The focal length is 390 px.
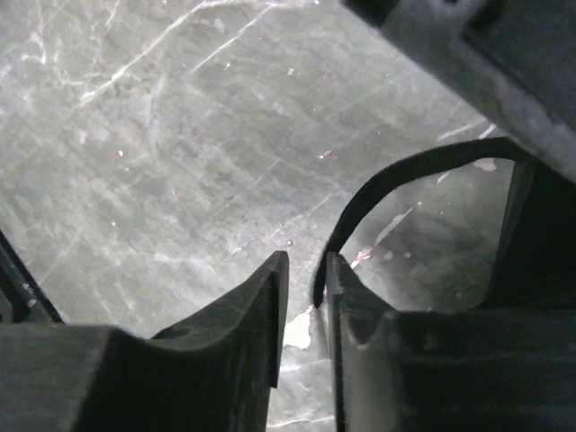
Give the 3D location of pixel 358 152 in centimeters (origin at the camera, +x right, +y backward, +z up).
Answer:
(3.5, -18.8, 3.1)

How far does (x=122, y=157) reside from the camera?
0.250 metres

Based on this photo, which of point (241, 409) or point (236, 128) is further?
point (236, 128)

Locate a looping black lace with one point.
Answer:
[402,171]

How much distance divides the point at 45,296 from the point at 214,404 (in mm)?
277

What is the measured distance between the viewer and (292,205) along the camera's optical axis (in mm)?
203

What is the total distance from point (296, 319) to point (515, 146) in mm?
134

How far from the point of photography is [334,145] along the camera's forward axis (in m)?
0.192

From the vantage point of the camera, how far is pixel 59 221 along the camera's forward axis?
0.276 metres

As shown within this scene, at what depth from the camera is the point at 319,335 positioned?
0.656ft

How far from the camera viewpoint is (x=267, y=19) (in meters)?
0.205

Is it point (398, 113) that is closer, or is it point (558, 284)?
point (558, 284)

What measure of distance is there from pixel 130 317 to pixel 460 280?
198 mm

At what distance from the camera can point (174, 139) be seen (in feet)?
0.765

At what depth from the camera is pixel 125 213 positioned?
0.251 m

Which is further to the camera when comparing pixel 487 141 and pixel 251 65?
pixel 251 65

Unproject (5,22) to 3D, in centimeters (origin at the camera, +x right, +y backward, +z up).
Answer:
(-19.7, -29.0, 13.6)

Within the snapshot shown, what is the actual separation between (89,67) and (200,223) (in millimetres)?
129
